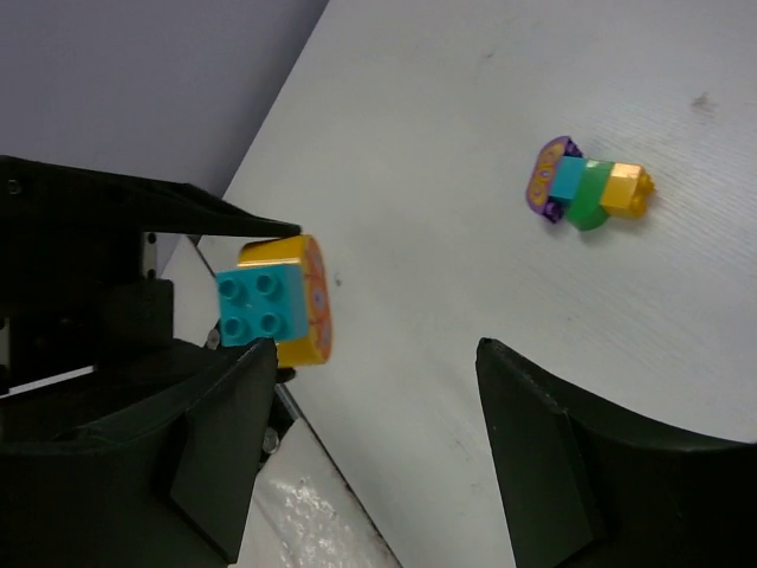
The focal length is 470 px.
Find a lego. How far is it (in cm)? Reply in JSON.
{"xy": [629, 186], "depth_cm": 31.8}
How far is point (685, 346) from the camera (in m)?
0.309
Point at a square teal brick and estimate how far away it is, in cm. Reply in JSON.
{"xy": [261, 298], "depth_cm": 19.1}
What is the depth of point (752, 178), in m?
0.301
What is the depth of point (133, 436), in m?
0.072
